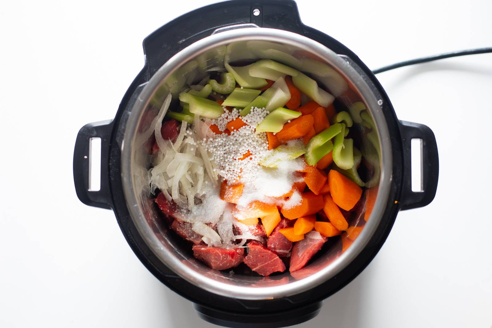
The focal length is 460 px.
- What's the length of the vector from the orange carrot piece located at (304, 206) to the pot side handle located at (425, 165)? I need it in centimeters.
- It comes to 12.5 cm.
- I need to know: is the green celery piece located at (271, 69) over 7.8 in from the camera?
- Yes
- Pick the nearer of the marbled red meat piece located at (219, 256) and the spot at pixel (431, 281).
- The marbled red meat piece located at (219, 256), by the look of it.
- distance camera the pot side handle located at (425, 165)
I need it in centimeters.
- The depth is 43.0 cm.
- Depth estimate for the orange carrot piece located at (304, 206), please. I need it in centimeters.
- Approximately 48.2 cm.
